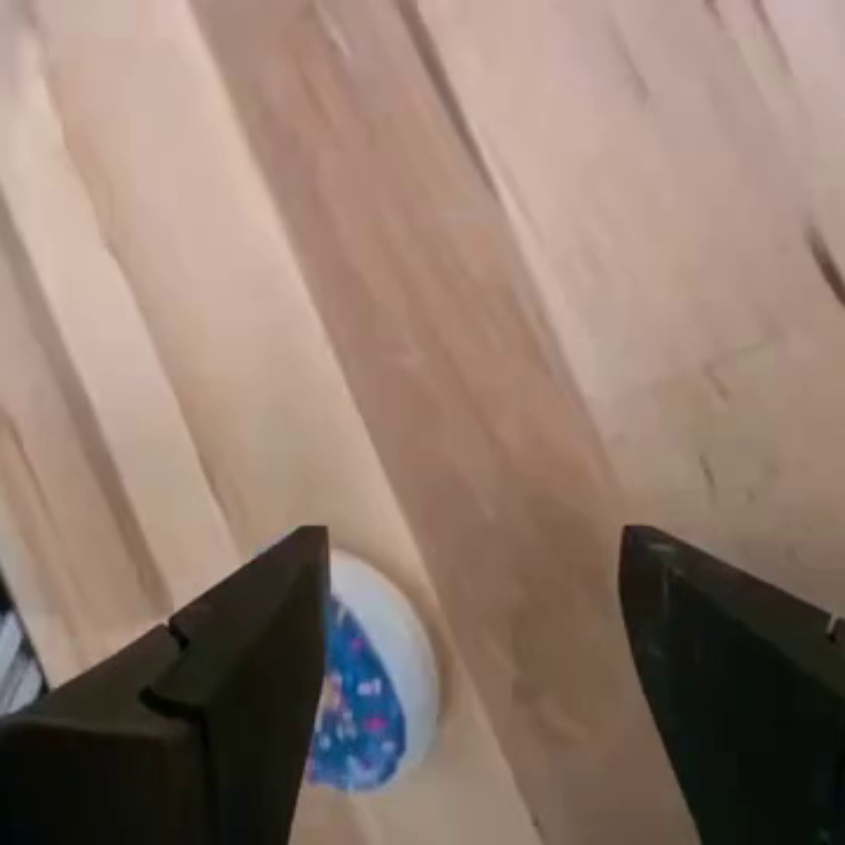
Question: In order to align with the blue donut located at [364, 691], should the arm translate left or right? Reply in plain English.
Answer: Left for the blue donut located at [364, 691].

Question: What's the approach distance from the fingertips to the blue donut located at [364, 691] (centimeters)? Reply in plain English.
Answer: Something like 2.0 cm.

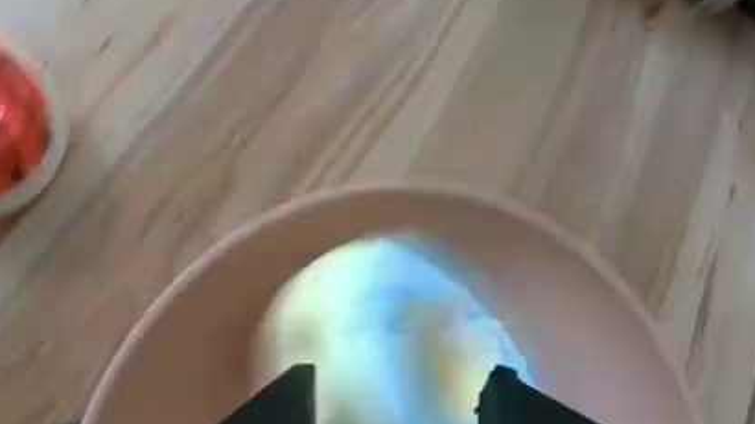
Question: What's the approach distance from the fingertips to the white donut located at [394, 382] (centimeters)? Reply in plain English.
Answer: Something like 2.1 cm.

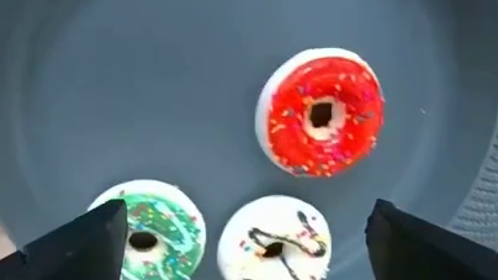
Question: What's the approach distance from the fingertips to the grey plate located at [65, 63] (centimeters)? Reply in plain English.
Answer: Something like 4.4 cm.

